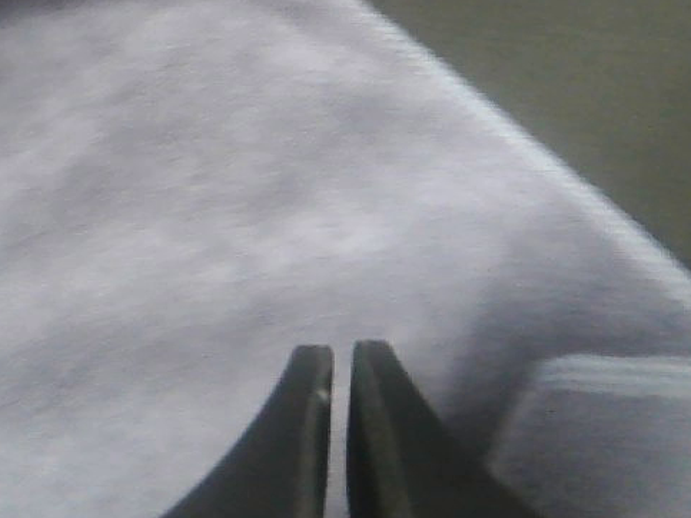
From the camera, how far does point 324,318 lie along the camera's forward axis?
0.166m

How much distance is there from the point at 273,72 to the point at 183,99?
0.024 meters

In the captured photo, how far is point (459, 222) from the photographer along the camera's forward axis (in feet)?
0.566

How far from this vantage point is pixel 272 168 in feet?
0.572

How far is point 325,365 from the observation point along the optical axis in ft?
0.353

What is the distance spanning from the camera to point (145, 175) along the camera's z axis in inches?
6.86

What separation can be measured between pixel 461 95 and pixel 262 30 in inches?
2.16

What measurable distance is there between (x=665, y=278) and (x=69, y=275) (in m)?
0.139

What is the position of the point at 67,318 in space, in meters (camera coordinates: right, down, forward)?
(-0.064, 0.013, 0.166)

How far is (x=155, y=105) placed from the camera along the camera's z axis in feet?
0.590

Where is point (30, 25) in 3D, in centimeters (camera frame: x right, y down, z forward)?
(-8.3, -6.2, 18.5)

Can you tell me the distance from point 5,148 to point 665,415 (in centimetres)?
16.7

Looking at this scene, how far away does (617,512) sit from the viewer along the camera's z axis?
0.518 feet

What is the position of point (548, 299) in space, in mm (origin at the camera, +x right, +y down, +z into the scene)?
(47, 9, 169)

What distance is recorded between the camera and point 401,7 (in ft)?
0.613

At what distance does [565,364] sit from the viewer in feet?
0.544

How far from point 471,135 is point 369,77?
0.030 metres

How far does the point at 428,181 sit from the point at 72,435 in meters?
0.100
